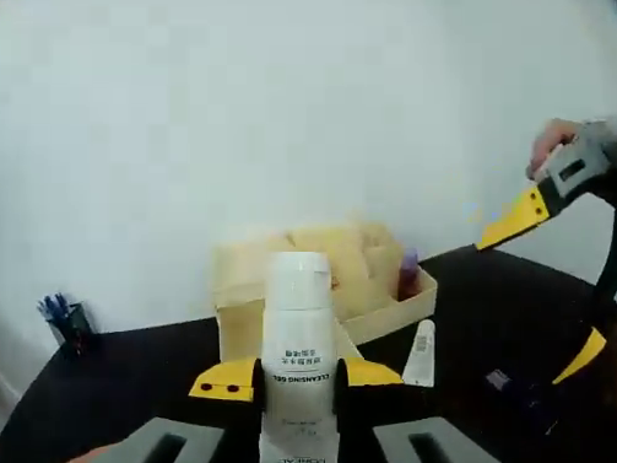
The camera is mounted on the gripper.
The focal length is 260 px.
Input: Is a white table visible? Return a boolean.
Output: False
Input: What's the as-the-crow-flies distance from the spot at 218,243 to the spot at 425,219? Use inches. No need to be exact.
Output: 20
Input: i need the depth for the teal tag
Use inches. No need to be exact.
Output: Not in this picture
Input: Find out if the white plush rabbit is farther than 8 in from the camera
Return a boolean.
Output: White plush rabbit not visible
